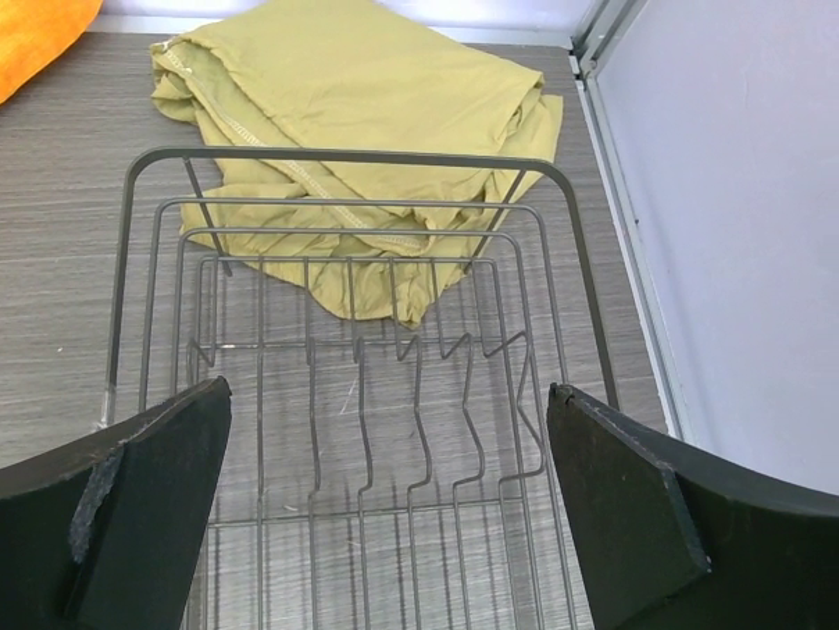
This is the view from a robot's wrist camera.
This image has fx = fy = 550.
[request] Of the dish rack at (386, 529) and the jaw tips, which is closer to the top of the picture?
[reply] The jaw tips are closer to the top edge than the dish rack at (386, 529).
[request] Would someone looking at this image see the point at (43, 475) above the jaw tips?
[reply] No.
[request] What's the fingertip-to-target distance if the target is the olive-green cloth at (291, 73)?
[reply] Something like 337 mm.
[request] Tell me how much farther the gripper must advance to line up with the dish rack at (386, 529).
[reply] The dish rack is 46 mm ahead.
